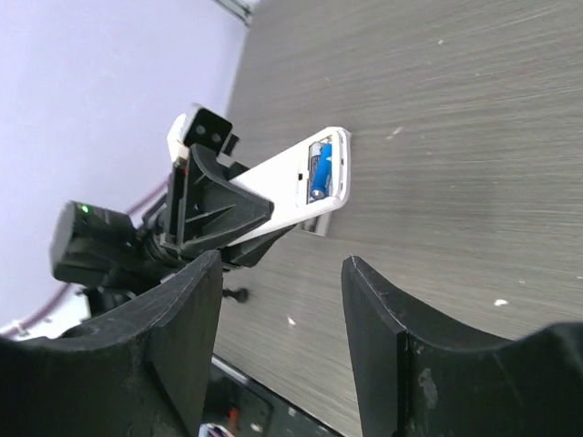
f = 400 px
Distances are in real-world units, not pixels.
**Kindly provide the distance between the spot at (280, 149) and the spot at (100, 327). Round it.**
About 61 cm

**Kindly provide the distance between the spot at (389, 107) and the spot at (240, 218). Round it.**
About 33 cm

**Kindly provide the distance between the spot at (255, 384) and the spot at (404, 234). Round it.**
About 31 cm

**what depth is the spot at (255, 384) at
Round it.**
About 58 cm

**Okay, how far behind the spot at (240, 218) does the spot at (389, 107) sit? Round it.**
About 25 cm

